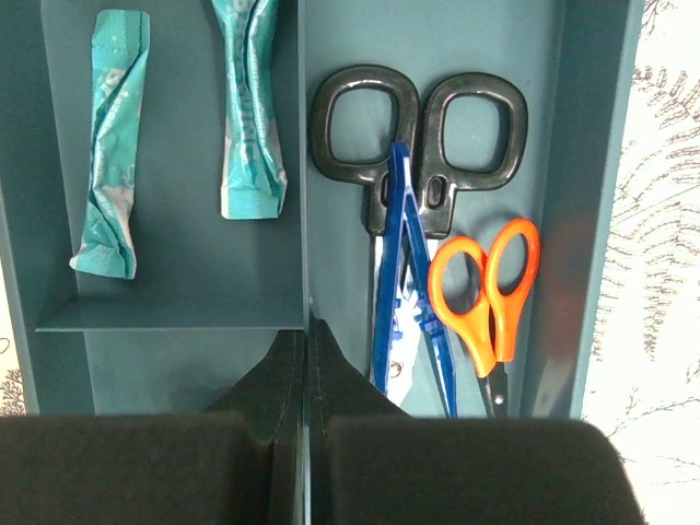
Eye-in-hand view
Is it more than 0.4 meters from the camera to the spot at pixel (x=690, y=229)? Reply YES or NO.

NO

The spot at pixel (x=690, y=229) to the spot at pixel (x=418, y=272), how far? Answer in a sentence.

It's about 0.089 meters.

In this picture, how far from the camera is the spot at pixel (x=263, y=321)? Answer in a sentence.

It's roughly 0.135 meters from the lens.

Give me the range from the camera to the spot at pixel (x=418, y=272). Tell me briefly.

Estimated at 0.145 meters.

